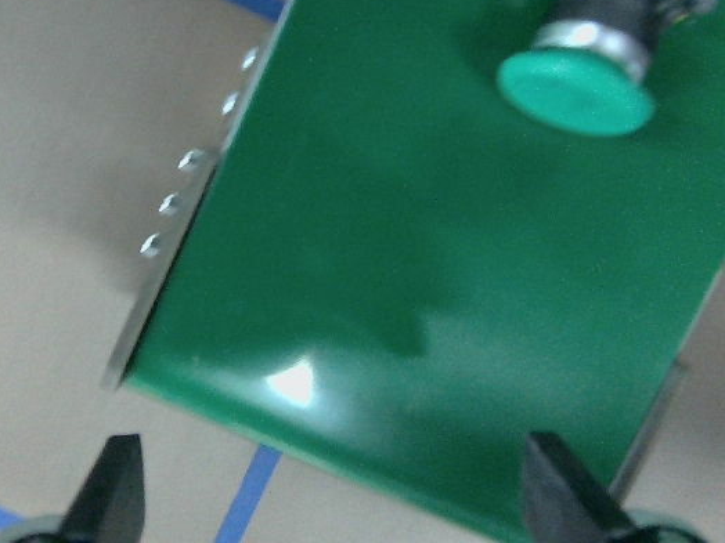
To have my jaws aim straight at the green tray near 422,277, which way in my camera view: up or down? Up, toward the green tray near 422,277.
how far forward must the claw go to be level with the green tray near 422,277 The green tray near 422,277: 1.2in.
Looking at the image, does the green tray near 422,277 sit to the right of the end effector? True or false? true
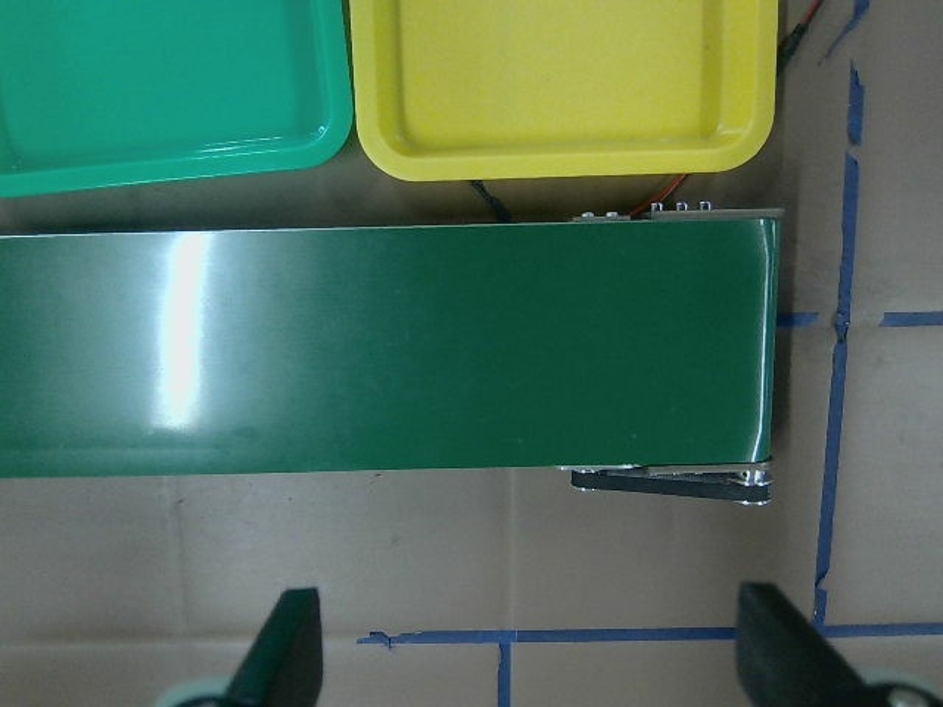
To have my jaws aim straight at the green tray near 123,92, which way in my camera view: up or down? Up, toward the green tray near 123,92.
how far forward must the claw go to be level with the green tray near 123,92 The green tray near 123,92: 12.3in.
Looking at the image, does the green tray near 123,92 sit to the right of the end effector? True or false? false
